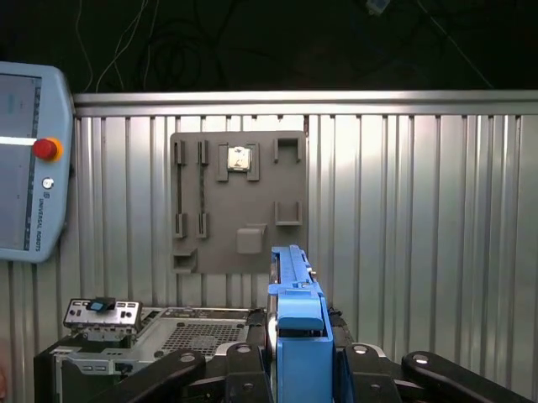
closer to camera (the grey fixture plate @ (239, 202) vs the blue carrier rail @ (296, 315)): the blue carrier rail
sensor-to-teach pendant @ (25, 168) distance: 494 millimeters
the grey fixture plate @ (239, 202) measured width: 205 millimeters
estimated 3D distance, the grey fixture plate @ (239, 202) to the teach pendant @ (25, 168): 326 millimeters
